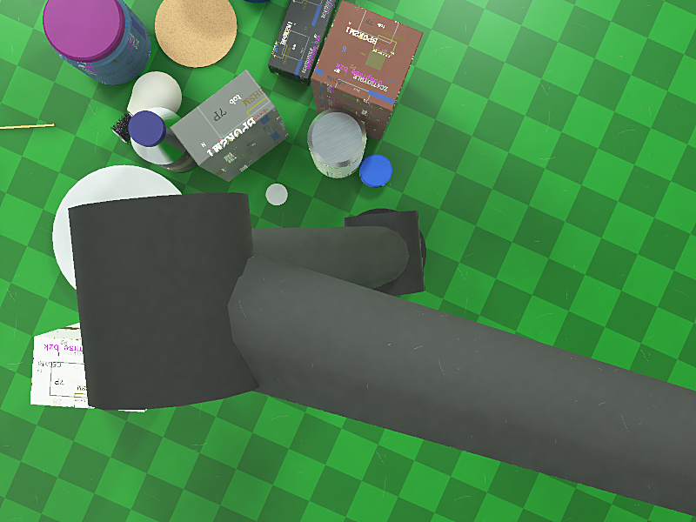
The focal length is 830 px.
Input: the depth at the surface at (451, 435) (inches)? Roughly is fine. Tell me briefly.
Output: About 13 inches from the camera.
Input: the depth at the cylinder located at (375, 170) (inches)? Roughly is fine. Tell me briefly.
Output: About 34 inches from the camera.
Input: the depth at the bottle located at (159, 140) (inches)? Roughly is fine. Tell me briefly.
Output: About 28 inches from the camera.
Input: the depth at the coin located at (277, 194) (inches)? Roughly is fine. Tell me briefly.
Output: About 35 inches from the camera.
Input: the depth at the surface at (538, 204) (inches)? Roughly is fine. Tell me briefly.
Output: About 35 inches from the camera.
Input: the depth at the jar located at (98, 37) (inches)? Roughly is fine. Tell me briefly.
Output: About 30 inches from the camera.
